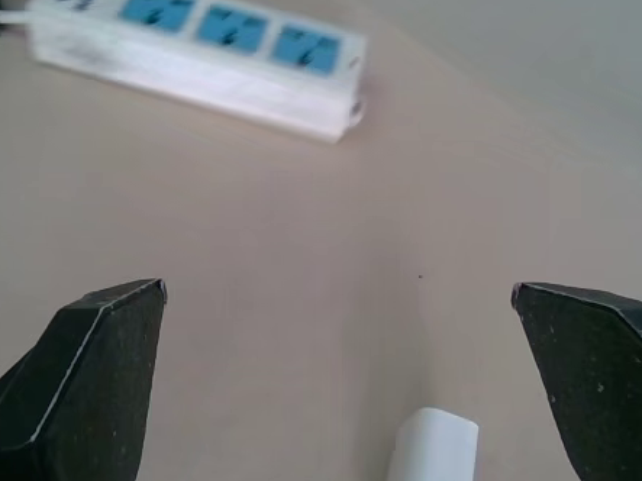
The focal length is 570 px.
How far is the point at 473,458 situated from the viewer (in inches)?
8.78

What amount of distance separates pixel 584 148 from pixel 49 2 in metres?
0.329

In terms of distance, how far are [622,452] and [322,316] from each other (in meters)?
0.188

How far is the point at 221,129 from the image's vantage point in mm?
307

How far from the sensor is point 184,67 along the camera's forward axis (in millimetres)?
299

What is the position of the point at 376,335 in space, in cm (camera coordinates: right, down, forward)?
(2.5, 4.3, 25.9)

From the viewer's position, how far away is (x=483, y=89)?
384 millimetres

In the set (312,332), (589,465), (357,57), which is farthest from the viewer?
(357,57)

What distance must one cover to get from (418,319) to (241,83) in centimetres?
15.3

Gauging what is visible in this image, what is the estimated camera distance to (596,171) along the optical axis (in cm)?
36.6

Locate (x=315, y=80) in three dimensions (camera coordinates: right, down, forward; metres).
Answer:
(-0.003, -0.085, 0.303)

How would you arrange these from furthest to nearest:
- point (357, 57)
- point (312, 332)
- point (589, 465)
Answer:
point (357, 57) > point (312, 332) > point (589, 465)

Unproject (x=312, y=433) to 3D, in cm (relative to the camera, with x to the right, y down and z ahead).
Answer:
(-0.4, 7.7, 22.8)

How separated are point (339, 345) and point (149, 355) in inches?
6.50

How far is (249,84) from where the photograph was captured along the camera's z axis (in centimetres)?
30.4

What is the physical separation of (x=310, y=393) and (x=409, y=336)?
2.16 inches

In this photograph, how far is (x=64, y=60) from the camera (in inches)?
11.83

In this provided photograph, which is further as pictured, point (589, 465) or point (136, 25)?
point (136, 25)

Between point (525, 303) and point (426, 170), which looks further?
point (426, 170)

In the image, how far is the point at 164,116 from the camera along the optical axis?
0.303 metres

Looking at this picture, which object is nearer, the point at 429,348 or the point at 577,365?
the point at 577,365

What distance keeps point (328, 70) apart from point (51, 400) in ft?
0.901

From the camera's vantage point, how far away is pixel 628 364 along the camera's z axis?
2.90 inches
